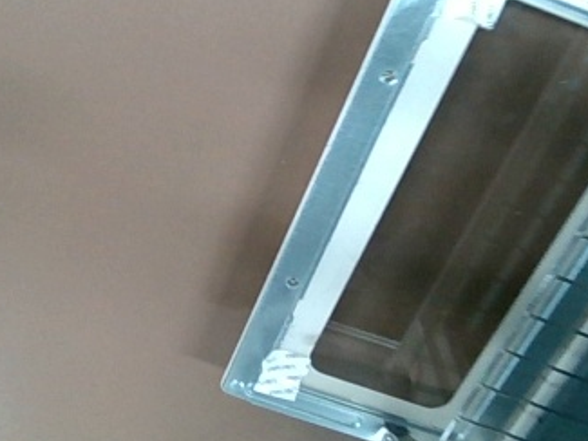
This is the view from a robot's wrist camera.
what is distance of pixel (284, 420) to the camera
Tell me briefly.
The camera's distance to pixel (284, 420) comes out to 18.4 inches.
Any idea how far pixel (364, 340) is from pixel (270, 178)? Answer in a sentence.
A string stretched from pixel (364, 340) to pixel (270, 178) would measure 5.0 inches.
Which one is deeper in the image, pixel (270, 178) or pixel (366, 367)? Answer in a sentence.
Measured from the camera, the farther of pixel (366, 367) and pixel (270, 178) is pixel (366, 367).
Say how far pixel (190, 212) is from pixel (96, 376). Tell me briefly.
The distance separating pixel (190, 212) and pixel (96, 376) is roughly 5.3 inches.
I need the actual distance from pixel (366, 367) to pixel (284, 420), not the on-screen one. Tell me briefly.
The 3D distance between pixel (366, 367) and pixel (284, 420) comes to 2.6 inches.
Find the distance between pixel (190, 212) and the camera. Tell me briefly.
Pixel (190, 212) is at a depth of 15.5 inches.
